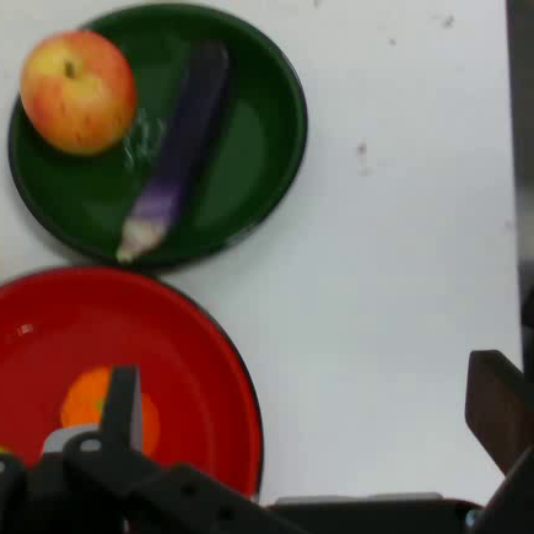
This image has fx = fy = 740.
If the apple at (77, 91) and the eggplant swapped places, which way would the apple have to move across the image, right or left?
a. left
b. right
b. right
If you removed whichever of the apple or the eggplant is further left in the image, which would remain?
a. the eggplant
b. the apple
a. the eggplant
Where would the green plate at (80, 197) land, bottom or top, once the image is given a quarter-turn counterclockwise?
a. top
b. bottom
b. bottom
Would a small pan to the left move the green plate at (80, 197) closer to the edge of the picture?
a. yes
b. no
b. no
